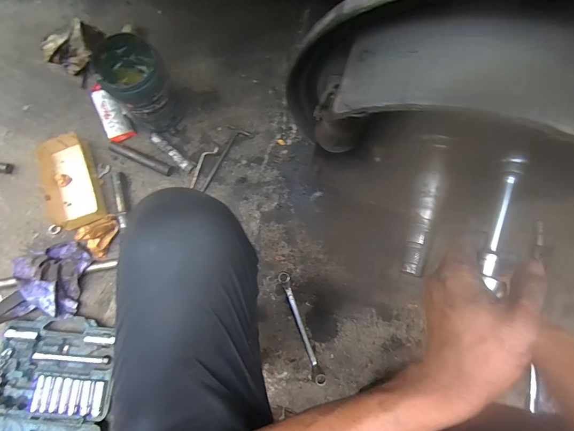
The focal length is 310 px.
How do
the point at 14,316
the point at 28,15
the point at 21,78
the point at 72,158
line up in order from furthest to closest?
1. the point at 28,15
2. the point at 21,78
3. the point at 72,158
4. the point at 14,316

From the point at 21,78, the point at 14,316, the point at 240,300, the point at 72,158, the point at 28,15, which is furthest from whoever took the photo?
the point at 28,15

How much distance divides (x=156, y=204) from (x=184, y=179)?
0.481 m

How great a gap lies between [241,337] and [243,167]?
51.6 cm

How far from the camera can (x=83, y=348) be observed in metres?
0.633

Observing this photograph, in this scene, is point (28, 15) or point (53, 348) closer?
point (53, 348)

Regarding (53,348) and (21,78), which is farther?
(21,78)

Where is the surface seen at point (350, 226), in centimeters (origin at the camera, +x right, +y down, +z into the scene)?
(15.0, 2.6, 72.4)

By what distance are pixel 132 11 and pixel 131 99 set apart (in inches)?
14.98

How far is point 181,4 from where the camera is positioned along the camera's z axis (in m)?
0.846

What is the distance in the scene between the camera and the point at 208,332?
275 millimetres

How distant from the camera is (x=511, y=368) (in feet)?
0.711

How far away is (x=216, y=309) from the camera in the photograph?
0.913 ft

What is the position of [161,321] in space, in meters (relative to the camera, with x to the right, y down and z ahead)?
(-0.104, 0.087, 0.253)

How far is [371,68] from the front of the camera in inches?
9.15

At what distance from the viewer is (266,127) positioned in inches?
30.49

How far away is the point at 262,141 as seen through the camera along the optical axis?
30.33 inches

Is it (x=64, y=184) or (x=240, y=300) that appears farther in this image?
(x=64, y=184)

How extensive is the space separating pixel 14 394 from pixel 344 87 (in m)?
0.836

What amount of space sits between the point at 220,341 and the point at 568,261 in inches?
33.13

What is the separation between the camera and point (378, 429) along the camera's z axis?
0.750 feet

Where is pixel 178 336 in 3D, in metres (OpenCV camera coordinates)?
(-0.092, 0.103, 0.261)

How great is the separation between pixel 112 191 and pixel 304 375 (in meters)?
0.603
